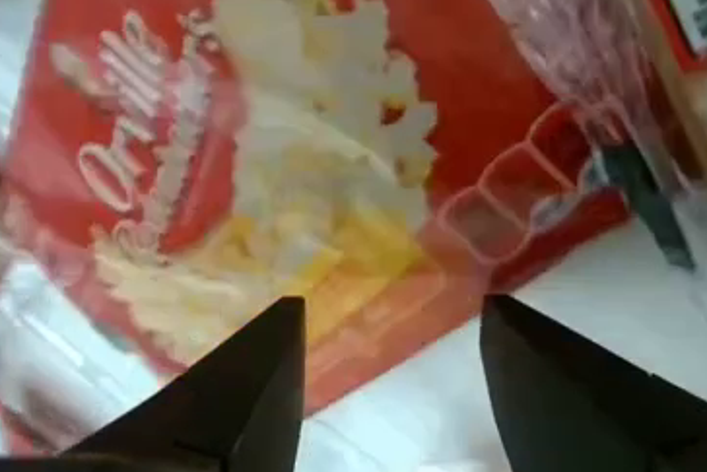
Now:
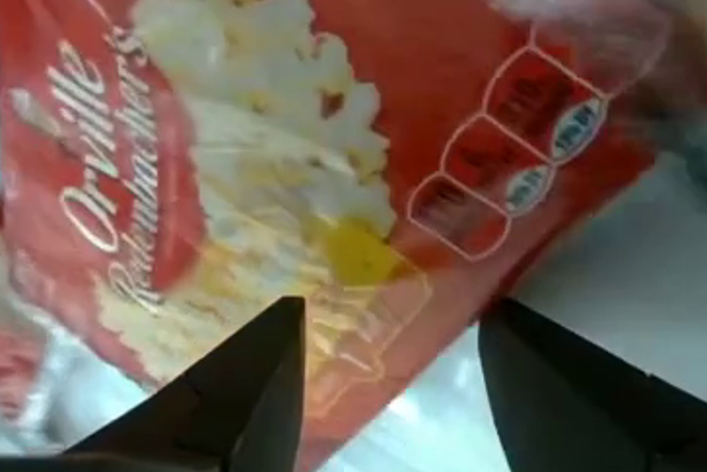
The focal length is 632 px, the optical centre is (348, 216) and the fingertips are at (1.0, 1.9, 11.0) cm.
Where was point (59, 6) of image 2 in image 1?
out of view
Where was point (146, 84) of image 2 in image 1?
[211, 66]
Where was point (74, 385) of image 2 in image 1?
[20, 324]
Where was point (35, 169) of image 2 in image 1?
[58, 122]
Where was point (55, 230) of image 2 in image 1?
[64, 182]
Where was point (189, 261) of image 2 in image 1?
[206, 231]
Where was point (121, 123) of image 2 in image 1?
[170, 95]
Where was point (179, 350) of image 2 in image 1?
[174, 310]
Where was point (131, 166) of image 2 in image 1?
[167, 135]
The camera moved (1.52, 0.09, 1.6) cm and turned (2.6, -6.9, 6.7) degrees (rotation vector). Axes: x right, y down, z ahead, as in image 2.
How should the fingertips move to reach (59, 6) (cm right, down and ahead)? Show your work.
In image 1: out of view, so can't triangulate
Estimated depth ≈ 10.0 cm
Right of the camera = (x − centre x) × depth ÷ focal length = (59 − 348) × 10.0 ÷ 632 = -4.6 cm
Down from the camera = (y − centre y) × depth ÷ focal length = (6 − 216) × 10.0 ÷ 632 = -3.3 cm
Offset = (right, down, depth) − fingertips = (-4.6, -3.3, 10.0) − (1.0, 1.9, 11.0) = (-5.6, -5.2, -1.0) cm
If I closed now, would that point be between the fingertips? no
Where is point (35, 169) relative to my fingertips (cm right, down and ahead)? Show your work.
In image 1: (58, 122)
Lens distortion: small
With the camera's turn undone = (58, 122) rotated by (-2.6, 6.9, -6.7) degrees = (140, 183)
Disparity in x = 140 − 35 = 105 px
Pixels from centre = 140 − 348 = -208 px
Depth = (focal length × move right − pixels from centre × move ahead) ÷ disparity = (632 × 1.52 − (-208) × 1.6) ÷ 105 = (960.64 − (-332.8)) ÷ 105 = 1293.44 ÷ 105 = 12.3 cm
Right of the camera = (x − centre x) × depth ÷ focal length = (35 − 348) × 12.3 ÷ 632 = -6.1 cm
Down from the camera = (y − centre y) × depth ÷ focal length = (169 − 216) × 12.3 ÷ 632 = -0.9 cm
Offset = (right, down, depth) − fingertips = (-6.1, -0.9, 12.3) − (1.0, 1.9, 11.0) = (-7.1, -2.8, 1.3) cm
If I closed now, would that point be between the fingertips? no
